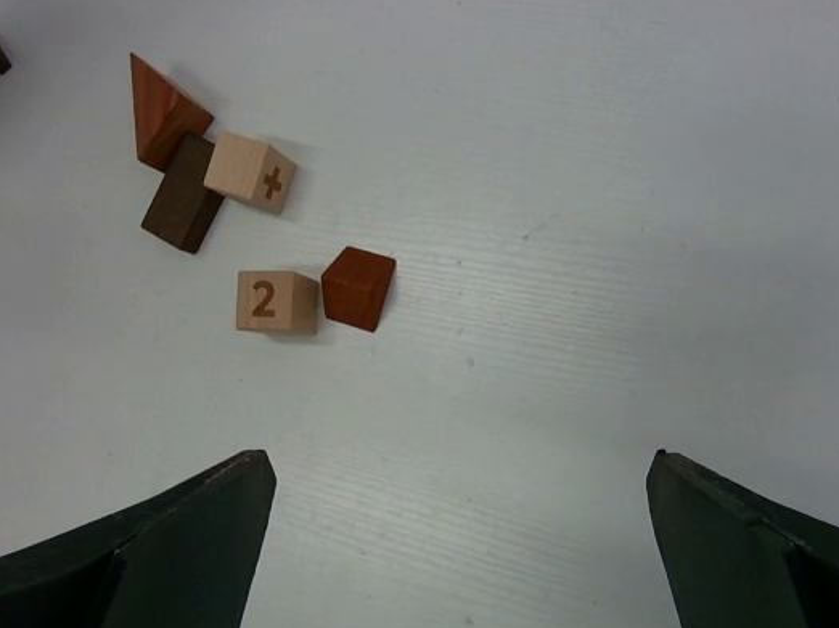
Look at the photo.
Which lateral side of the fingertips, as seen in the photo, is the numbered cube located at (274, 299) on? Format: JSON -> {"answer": "left"}
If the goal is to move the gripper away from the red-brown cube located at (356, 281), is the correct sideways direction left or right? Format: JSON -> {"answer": "right"}
